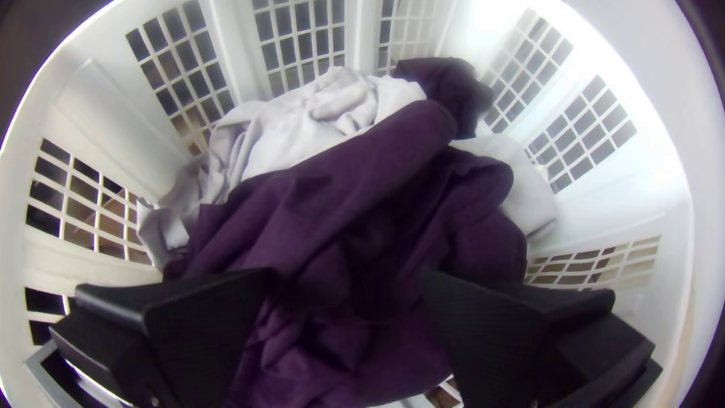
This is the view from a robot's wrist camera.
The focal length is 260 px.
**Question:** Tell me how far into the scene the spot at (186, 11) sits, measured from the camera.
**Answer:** 0.153 m

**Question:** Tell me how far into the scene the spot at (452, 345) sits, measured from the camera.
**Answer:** 0.079 m

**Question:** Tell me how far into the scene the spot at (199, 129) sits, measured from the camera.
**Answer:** 0.271 m

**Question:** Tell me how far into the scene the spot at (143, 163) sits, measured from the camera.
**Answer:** 0.194 m

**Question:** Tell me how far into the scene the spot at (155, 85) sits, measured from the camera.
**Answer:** 0.190 m

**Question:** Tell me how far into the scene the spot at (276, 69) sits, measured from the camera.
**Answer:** 0.263 m

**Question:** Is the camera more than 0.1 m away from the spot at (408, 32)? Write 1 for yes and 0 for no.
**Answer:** 1

